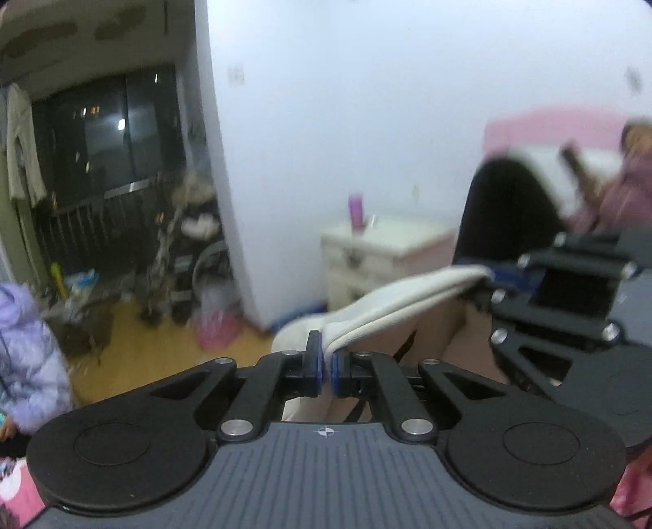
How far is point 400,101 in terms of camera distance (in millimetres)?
1319

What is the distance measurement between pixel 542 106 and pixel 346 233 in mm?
1031

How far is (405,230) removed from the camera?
4.379 feet

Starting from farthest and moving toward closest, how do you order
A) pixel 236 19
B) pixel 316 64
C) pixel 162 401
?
pixel 316 64 > pixel 236 19 > pixel 162 401

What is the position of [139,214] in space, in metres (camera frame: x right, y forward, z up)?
(-1.805, 2.459, 0.541)

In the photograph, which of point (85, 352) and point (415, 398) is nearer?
point (415, 398)

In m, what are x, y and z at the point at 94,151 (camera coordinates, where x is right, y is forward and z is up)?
(-2.229, 2.088, 1.142)

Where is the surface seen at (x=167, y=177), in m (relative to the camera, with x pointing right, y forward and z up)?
(-1.575, 2.568, 0.913)

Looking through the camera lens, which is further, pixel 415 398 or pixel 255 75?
pixel 255 75

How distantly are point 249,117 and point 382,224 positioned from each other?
863mm

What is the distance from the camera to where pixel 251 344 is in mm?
1607

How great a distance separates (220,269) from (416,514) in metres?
1.870

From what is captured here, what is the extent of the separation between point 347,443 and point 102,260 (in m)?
3.104

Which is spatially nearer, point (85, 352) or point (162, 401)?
point (162, 401)

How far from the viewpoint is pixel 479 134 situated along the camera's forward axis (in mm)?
1070

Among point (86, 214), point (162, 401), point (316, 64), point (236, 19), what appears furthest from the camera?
point (86, 214)

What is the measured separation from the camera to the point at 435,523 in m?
0.035

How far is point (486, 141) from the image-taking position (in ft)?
3.446

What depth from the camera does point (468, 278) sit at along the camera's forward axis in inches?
6.49

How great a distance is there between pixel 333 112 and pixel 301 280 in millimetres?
974

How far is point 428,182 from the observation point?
4.521ft

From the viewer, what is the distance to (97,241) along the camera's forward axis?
2.242 metres

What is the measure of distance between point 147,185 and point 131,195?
187mm
